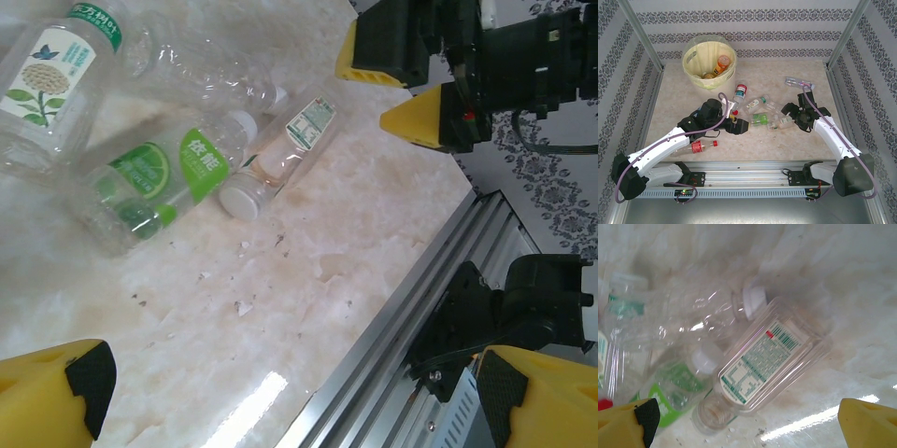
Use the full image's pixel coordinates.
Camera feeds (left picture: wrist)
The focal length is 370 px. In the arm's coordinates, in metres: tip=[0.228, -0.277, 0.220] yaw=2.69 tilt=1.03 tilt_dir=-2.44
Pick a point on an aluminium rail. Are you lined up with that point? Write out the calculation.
Aluminium rail: at (402, 327)
Going straight down, the gripper lands at: (126, 384)
Gap right in the image: about 0.278 m
Gap up in the image: about 0.068 m
Image right, in the arm's axes = (cos(yaw), sin(yaw)) = (cos(2.69), sin(2.69)) = (-0.900, 0.436)
Image up, in the arm's axes = (-sin(yaw), cos(yaw)) = (-0.436, -0.900)
Move = gap right * image right + gap up * image up = 0.278 * (-0.900, 0.436) + 0.068 * (-0.436, -0.900) = (-0.280, 0.060) m
Target = tip + move = (0.228, -0.277) + (-0.280, 0.060) = (-0.052, -0.217) m
Distance to move = sqrt((-0.280)^2 + 0.060^2) = 0.286 m
Lined up (within 0.02 m)? 0.286 >= 0.02, so no
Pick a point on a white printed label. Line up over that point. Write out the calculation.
White printed label: at (310, 123)
Going straight down, the gripper lands at: (126, 384)
Gap right in the image: about 0.107 m
Gap up in the image: about 0.229 m
Image right, in the arm's axes = (cos(yaw), sin(yaw)) = (cos(2.69), sin(2.69)) = (-0.900, 0.436)
Image up, in the arm's axes = (-sin(yaw), cos(yaw)) = (-0.436, -0.900)
Move = gap right * image right + gap up * image up = 0.107 * (-0.900, 0.436) + 0.229 * (-0.436, -0.900) = (-0.196, -0.159) m
Target = tip + move = (0.228, -0.277) + (-0.196, -0.159) = (0.032, -0.436) m
Distance to move = sqrt((-0.196)^2 + (-0.159)^2) = 0.252 m
Lined up before moving (within 0.02 m)? 0.252 >= 0.02, so no
